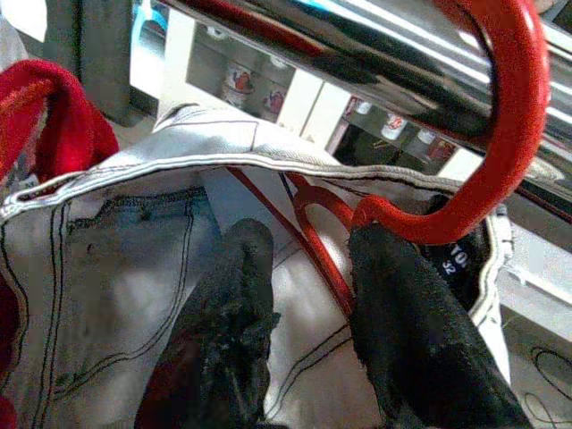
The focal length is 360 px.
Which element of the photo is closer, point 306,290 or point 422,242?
point 422,242

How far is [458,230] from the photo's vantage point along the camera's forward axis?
0.232ft

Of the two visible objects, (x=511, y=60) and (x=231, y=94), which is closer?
(x=511, y=60)

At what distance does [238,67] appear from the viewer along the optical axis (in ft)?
2.844

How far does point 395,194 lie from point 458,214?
0.096 ft

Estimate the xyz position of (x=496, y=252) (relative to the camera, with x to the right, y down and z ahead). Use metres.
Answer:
(0.047, 0.009, 0.080)

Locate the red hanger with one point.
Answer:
[500,134]

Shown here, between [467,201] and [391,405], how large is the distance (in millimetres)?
40

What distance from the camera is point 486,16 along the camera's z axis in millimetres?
63

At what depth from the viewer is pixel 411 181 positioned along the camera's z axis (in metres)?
0.092

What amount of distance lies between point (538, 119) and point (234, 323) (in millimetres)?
64

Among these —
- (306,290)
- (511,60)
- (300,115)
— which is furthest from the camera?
(300,115)

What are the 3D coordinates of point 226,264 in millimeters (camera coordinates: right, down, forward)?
(-12, 11, 75)

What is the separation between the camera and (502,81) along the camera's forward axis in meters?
0.064

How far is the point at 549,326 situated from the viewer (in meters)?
0.881

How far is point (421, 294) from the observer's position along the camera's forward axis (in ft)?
0.217

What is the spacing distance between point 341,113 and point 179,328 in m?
0.757

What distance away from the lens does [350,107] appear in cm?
78.1
